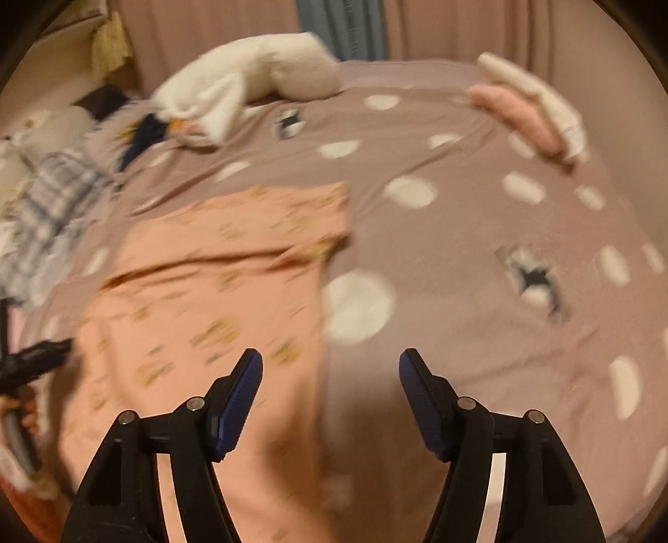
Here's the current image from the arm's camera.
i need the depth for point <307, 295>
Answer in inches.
8.9 in, roughly.
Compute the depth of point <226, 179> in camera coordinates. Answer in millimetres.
I'd say 398 mm.
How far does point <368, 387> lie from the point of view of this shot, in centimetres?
Looks like 17.9 cm.
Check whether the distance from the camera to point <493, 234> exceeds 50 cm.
Nope.
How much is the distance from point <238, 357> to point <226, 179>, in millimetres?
The distance is about 334 mm.
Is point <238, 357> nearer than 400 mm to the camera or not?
Yep.
